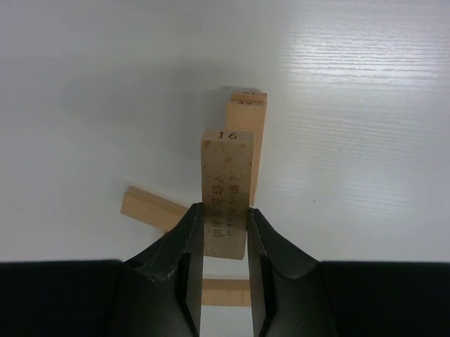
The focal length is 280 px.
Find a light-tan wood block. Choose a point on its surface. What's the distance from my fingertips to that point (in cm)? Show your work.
Where the fingertips would meet: pixel (224, 212), depth ≈ 14.9 cm
Light-tan wood block: pixel (141, 205), depth ≈ 25.6 cm
Ahead = object depth - fingertip depth = 25.6 - 14.9 = 10.7 cm
Right of the fingertips ≈ -7.9 cm
Down from the fingertips ≈ 0.9 cm
Straight-line distance = sqrt(ahead^2 + right^2 + down^2) = sqrt(10.7^2 + (-7.9)^2 + 0.9^2) = 13.3 cm
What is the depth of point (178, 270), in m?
0.07
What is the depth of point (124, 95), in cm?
22.7
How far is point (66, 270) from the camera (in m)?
0.03
